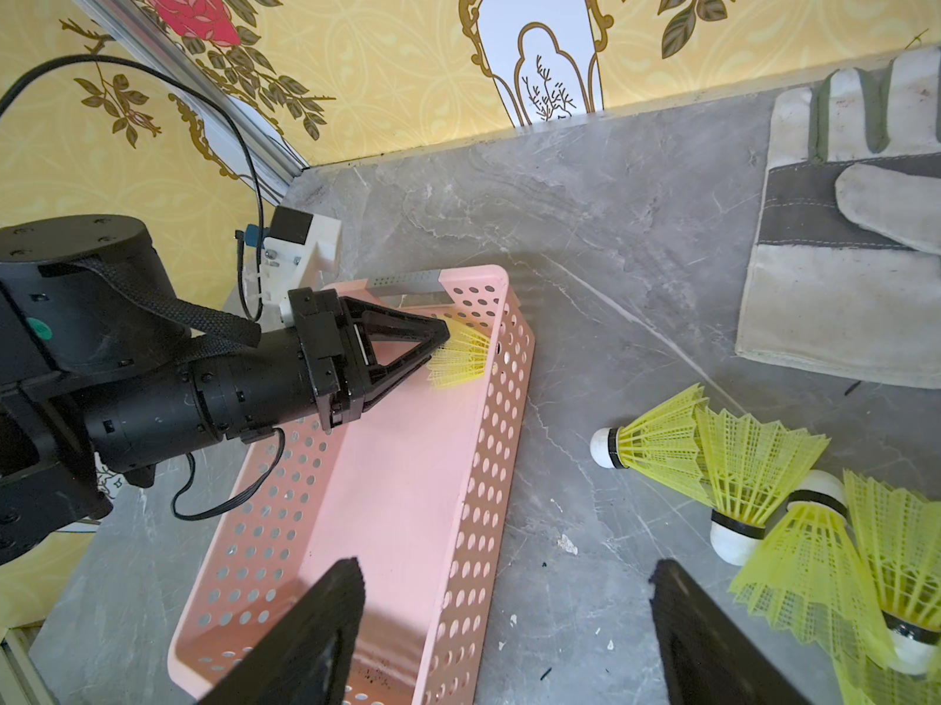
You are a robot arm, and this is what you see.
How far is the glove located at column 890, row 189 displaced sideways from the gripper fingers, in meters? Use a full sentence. Laterally, the glove located at column 890, row 189 lies away from the gripper tips by 0.274 m right.
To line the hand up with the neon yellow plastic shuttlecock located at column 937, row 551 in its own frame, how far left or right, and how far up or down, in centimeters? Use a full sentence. The sideways and vertical offset from the gripper's axis to the neon yellow plastic shuttlecock located at column 937, row 551 is 19.2 cm right and 6.2 cm down.
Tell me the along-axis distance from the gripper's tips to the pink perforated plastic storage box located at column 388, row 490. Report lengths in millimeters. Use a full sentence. For the fingertips to be even with the pink perforated plastic storage box located at column 388, row 490, the arm must advance 204 mm.
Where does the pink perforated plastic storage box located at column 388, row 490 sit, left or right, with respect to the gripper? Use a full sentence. Horizontally, the pink perforated plastic storage box located at column 388, row 490 is offset from the gripper to the left.
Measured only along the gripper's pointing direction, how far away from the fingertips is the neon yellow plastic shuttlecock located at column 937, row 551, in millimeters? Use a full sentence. Only counting the approach direction, the neon yellow plastic shuttlecock located at column 937, row 551 is forward of the fingertip plane by 58 mm.
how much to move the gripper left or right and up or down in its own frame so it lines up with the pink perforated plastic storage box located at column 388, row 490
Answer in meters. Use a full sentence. The sideways and vertical offset from the gripper's axis to the pink perforated plastic storage box located at column 388, row 490 is 0.099 m left and 0.172 m down.
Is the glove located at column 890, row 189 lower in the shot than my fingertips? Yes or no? No.
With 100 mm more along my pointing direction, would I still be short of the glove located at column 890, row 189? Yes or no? Yes
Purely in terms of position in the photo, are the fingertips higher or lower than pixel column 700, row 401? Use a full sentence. The fingertips are lower in the photo.
